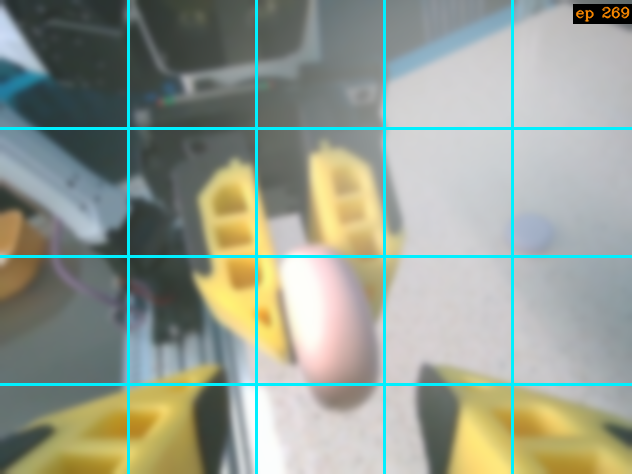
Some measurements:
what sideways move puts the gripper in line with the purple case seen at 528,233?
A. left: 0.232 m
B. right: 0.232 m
B

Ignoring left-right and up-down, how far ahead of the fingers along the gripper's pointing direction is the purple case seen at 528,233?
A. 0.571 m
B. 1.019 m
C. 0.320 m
C

